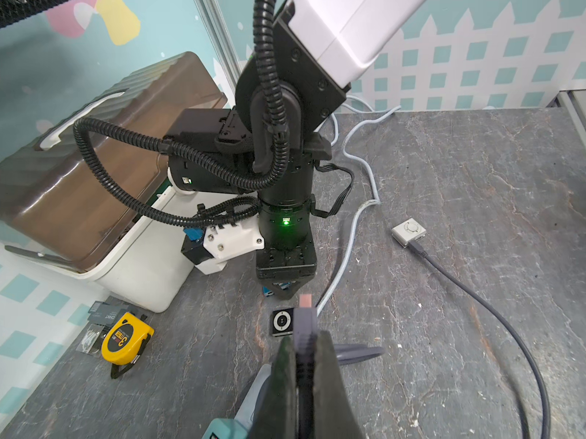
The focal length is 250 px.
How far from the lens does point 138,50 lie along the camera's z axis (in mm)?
478

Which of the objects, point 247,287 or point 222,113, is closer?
point 222,113

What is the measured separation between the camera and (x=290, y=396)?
0.069 m

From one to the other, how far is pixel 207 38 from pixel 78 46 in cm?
29.9

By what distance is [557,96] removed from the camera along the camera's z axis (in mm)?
454

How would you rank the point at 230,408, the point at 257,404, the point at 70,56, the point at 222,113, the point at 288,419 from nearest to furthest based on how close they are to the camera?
1. the point at 288,419
2. the point at 222,113
3. the point at 257,404
4. the point at 230,408
5. the point at 70,56

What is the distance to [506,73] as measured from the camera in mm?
464

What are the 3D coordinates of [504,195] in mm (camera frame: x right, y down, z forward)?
(318, -34, 355)

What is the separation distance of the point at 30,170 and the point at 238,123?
0.250 m

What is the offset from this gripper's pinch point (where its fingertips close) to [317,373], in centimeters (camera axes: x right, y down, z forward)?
(0.3, -0.4, -2.1)

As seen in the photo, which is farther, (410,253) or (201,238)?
(410,253)

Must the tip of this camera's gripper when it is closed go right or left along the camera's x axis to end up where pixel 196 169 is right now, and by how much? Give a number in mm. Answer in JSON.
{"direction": "left", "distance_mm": 84}

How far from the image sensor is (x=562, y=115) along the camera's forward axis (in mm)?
418

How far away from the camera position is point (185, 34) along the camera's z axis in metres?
0.559

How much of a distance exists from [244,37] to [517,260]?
0.702 meters

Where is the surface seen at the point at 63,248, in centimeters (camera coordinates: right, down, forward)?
(-23.9, 2.8, 26.7)

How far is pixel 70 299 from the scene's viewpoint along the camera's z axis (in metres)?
0.433

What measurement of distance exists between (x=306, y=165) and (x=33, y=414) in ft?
1.575

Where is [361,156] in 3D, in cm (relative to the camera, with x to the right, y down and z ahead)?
(14.1, -12.1, 49.1)

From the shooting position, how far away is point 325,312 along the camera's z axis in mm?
324

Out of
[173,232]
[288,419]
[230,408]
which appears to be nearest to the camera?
[288,419]

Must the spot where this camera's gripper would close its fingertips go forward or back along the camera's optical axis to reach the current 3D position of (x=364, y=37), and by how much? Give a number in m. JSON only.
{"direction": "forward", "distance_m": 0.038}

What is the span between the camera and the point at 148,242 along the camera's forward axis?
1.094 feet

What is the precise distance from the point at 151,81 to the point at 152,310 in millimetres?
304

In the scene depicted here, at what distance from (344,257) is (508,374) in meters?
0.198

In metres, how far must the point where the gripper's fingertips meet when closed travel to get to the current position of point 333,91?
0.136

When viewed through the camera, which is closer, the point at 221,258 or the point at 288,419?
the point at 288,419
